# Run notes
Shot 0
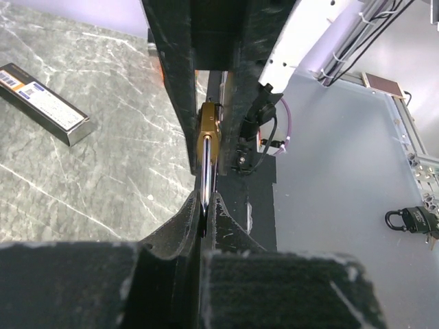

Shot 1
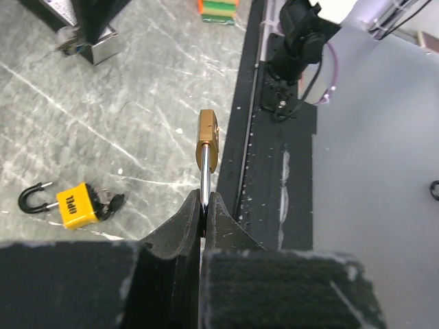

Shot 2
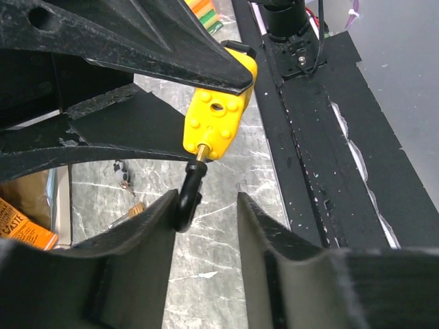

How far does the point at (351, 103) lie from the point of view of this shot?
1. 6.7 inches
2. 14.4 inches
2
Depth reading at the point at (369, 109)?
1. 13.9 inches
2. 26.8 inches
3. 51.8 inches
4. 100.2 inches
1
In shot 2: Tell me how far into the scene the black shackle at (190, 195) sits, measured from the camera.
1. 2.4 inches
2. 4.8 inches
2
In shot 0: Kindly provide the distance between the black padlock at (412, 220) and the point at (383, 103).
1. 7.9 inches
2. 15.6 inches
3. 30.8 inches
2
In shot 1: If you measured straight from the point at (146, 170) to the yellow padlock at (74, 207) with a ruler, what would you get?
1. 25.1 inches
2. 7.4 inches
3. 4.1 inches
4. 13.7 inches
3
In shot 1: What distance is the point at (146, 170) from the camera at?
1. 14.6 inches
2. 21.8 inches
1
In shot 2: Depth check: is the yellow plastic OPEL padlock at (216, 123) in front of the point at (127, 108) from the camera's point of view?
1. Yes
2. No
1
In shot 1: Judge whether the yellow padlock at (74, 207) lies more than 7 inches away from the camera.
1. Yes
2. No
1
